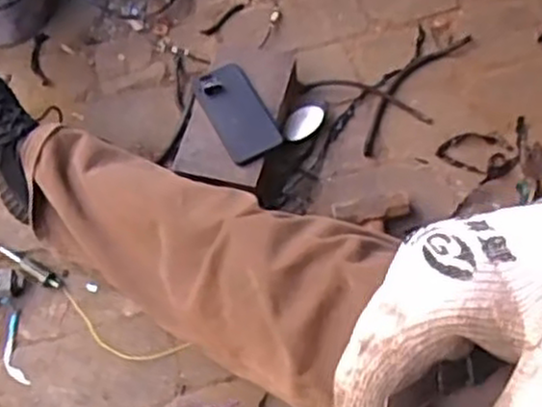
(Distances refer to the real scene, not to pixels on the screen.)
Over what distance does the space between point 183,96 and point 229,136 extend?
0.132 m

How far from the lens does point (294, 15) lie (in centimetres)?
112.0

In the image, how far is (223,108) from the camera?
99.9 centimetres

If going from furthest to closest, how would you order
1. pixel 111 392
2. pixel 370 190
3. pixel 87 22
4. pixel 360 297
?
pixel 87 22
pixel 370 190
pixel 111 392
pixel 360 297

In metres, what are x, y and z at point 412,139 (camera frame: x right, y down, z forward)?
(0.197, -0.090, 1.050)

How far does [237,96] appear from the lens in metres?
1.005

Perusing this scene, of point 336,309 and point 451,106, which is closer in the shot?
point 336,309

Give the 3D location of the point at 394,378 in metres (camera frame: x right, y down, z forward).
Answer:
(0.036, 0.051, 0.220)

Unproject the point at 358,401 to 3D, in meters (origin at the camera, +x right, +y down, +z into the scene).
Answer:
(0.025, 0.058, 0.221)

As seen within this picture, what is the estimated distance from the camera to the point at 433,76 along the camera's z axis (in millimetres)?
1093

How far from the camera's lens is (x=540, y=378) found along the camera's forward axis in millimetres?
217

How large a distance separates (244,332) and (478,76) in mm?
593

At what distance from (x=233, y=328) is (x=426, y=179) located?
42.9 cm

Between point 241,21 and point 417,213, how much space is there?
1.277 ft

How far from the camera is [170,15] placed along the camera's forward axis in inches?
44.23

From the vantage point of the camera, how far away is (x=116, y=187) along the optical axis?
2.778 ft

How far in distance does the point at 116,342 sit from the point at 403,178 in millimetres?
436

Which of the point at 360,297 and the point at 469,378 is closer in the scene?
the point at 469,378

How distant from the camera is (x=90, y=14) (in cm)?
112.9

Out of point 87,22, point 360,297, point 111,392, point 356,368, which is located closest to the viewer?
point 356,368

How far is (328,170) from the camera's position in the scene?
103.1 cm

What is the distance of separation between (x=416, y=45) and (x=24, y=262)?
634 mm

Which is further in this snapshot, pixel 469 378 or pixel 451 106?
pixel 451 106
